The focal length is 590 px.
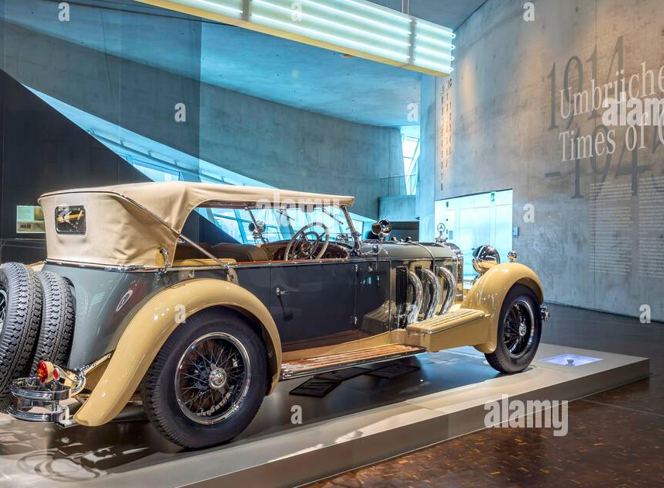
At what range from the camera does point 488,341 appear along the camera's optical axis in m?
4.96

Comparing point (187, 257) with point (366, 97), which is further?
point (366, 97)

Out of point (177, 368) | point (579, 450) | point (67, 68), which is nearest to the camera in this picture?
point (177, 368)

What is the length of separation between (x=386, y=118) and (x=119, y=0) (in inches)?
607

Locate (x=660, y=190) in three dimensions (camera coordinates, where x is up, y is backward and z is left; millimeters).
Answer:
(770, -8816, -4692)

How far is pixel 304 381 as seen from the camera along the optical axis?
4769 mm

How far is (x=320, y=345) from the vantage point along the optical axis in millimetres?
4101

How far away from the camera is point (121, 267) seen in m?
3.09

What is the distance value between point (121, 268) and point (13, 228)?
29.7 feet

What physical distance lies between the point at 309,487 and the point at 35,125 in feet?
33.6

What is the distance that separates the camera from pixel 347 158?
25826 mm

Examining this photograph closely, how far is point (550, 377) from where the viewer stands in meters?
4.89

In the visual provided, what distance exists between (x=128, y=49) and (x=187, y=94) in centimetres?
143

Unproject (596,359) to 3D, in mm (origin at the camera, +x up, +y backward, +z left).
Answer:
(-1063, -5627, -2437)

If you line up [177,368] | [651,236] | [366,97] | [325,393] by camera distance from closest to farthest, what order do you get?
[177,368], [325,393], [651,236], [366,97]

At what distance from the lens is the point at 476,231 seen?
558 inches

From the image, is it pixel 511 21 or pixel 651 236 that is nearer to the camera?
pixel 651 236

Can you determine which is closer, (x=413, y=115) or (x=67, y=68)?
(x=67, y=68)

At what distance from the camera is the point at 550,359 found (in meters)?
5.72

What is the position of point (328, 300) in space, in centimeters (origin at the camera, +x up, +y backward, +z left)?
(-40, -416, 3)

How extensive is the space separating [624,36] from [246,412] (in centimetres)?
901

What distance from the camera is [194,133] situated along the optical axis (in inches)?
497

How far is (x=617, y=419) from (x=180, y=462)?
310 centimetres
